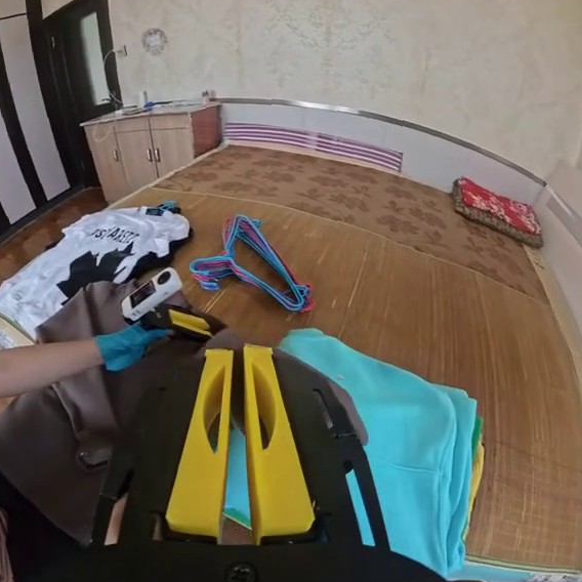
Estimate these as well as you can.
Determine whether the surface at x=354, y=139 or the surface at x=340, y=244 is closer to the camera. Answer: the surface at x=340, y=244
Let me know the depth of the surface at x=242, y=240. In meters, please. Answer: approximately 1.032 meters
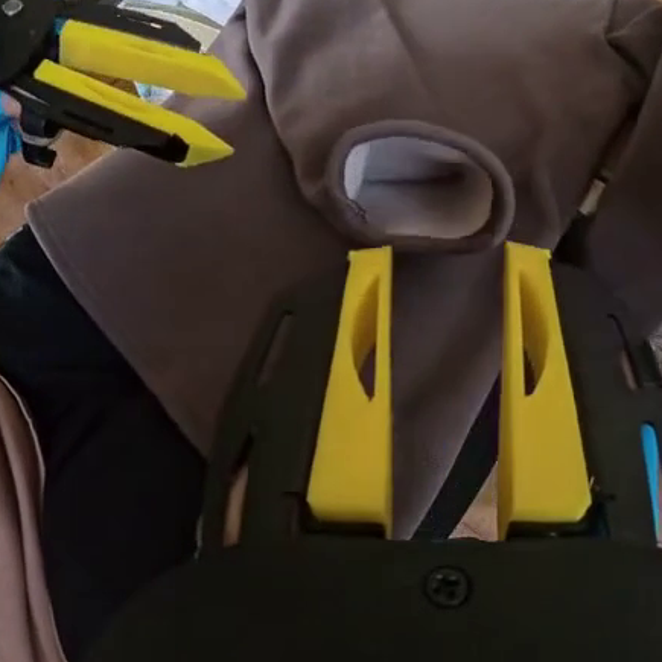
Determine whether the surface at x=618, y=29 or the surface at x=366, y=440 is closer to the camera. Answer: the surface at x=366, y=440
Let me know the depth of the surface at x=519, y=17. In meters, please. Answer: approximately 0.305 meters
